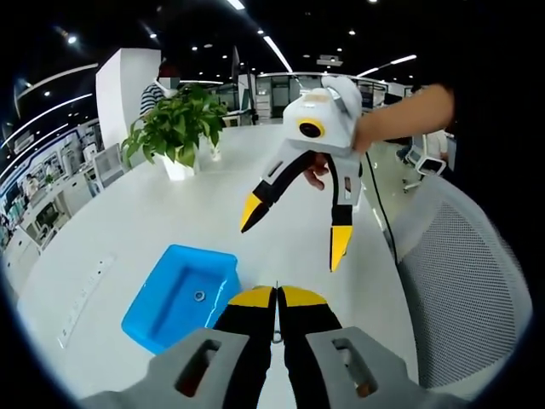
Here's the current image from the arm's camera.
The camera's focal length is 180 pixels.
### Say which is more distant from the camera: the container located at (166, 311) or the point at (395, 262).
The point at (395, 262).

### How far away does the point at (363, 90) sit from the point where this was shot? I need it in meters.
About 4.610 m.

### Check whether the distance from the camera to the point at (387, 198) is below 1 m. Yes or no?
No.

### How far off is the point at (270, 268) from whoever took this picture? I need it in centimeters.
About 27.7 cm.

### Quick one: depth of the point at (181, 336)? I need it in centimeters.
About 16.9 cm.

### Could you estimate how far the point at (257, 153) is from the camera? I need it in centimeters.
About 79.5 cm.

